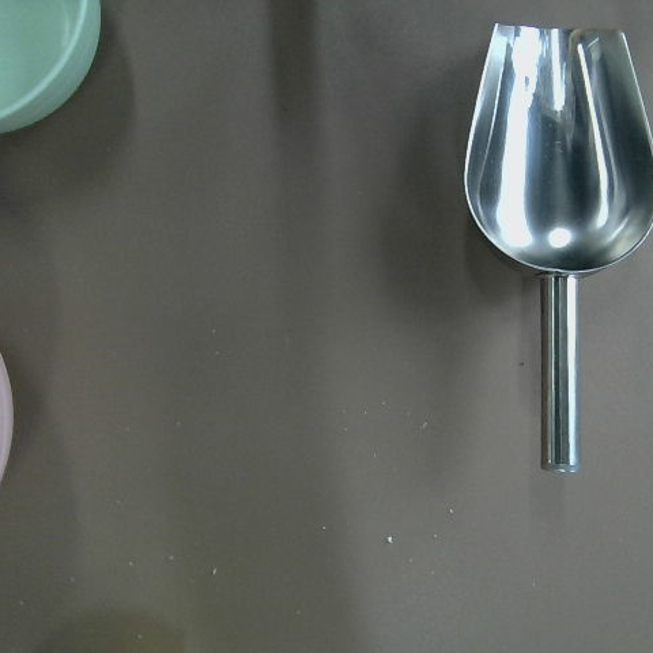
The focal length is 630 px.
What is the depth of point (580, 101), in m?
0.329
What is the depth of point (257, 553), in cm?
34.3
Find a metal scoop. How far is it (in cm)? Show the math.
Position in the image: (566, 162)
Endpoints: (547, 468), (570, 30)
Size in pixels = √((570 - 547)² + (468 - 30)²) = 439 px
Real size ≈ 23.0 cm
Distance = focal length × real size / size in pixels = 630 × 23.0 / 439 = 33.0 cm
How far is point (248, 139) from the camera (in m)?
0.347
